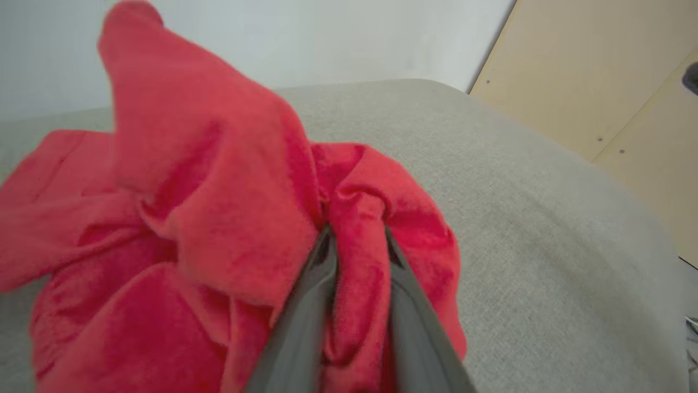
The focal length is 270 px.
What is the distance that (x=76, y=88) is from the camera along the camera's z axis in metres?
0.37

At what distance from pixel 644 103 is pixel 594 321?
0.78 metres

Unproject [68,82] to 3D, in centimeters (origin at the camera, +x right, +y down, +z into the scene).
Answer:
(-40.4, -18.2, 36.2)

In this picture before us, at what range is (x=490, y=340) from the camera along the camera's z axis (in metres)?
0.15

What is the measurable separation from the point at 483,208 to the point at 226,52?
51.9 centimetres

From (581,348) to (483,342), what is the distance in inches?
2.90

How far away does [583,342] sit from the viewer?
16.7cm

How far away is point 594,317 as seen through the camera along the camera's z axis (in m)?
0.18

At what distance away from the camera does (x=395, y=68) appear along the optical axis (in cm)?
78.9

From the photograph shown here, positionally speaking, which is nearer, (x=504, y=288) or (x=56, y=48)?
(x=504, y=288)

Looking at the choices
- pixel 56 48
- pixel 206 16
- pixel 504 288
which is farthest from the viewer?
pixel 206 16

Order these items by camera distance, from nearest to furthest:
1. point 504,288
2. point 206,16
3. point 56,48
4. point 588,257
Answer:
point 504,288, point 588,257, point 56,48, point 206,16

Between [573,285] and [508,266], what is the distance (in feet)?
0.18

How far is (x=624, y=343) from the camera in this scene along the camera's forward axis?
172mm

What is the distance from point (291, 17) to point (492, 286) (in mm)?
609

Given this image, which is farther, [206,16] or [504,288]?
[206,16]

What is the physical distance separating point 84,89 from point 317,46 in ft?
1.46

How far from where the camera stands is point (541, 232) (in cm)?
23.7

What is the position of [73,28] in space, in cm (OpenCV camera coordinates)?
(-37.0, -24.2, 33.3)

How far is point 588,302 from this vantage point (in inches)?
7.53

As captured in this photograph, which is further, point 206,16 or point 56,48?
point 206,16

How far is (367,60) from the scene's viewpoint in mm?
731

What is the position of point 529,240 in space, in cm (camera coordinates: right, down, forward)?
(15.4, 2.7, 22.7)
